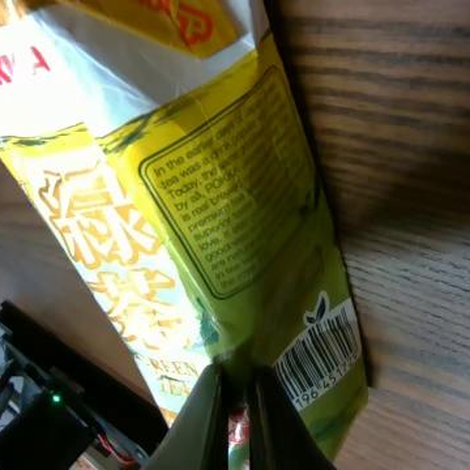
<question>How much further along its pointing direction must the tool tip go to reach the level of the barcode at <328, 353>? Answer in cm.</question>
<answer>1.4 cm</answer>
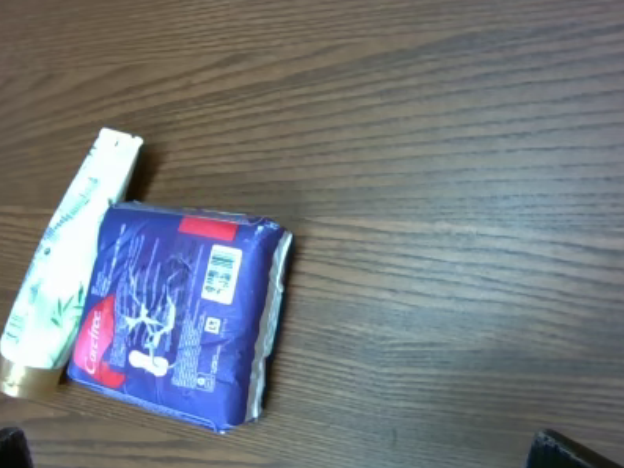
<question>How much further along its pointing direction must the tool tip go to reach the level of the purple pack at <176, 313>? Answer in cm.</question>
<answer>19.6 cm</answer>
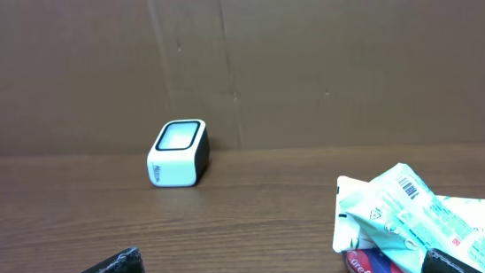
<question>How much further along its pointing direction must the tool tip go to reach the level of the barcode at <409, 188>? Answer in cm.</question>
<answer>15.4 cm</answer>
